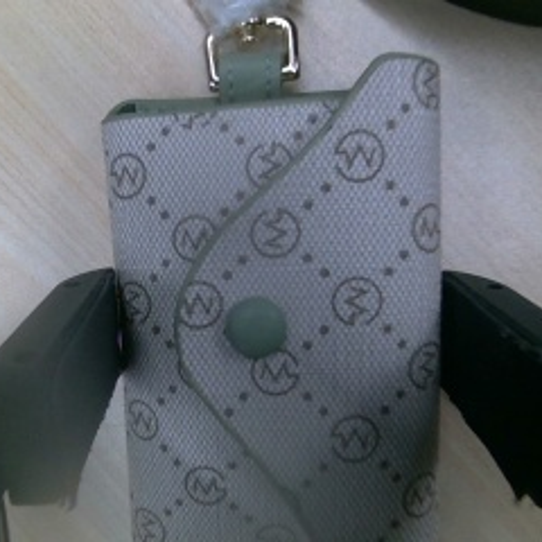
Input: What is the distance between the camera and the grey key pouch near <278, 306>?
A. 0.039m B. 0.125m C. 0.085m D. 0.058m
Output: C
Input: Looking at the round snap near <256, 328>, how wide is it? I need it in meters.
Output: 0.011m
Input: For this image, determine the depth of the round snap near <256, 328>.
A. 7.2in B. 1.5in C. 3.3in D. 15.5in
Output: C
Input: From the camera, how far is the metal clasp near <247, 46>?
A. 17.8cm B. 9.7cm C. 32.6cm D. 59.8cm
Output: B
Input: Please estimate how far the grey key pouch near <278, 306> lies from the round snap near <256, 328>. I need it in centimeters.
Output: 0.5cm
